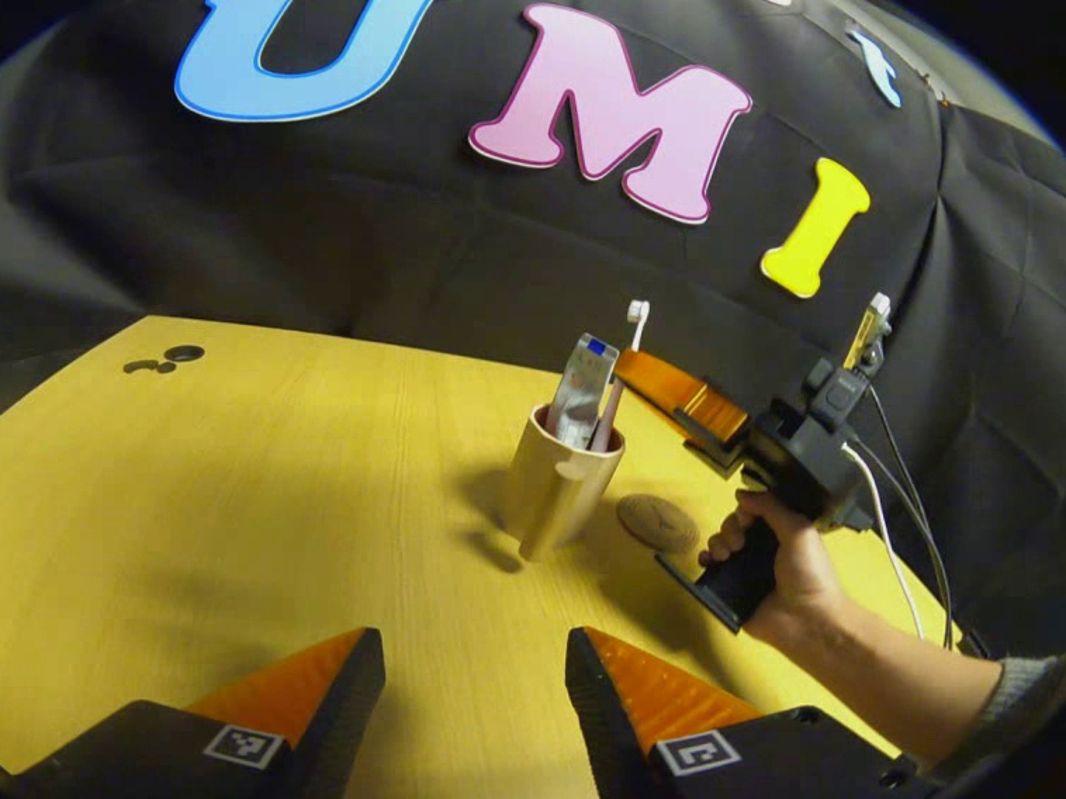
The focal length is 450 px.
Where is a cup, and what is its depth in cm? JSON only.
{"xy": [557, 481], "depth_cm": 27.6}
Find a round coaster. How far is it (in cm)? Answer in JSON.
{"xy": [657, 521], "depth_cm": 41.7}
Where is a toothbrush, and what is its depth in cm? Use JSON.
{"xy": [601, 432], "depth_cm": 33.5}
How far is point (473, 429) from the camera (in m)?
0.493
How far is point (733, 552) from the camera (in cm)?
24.8
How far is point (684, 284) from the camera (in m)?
0.582
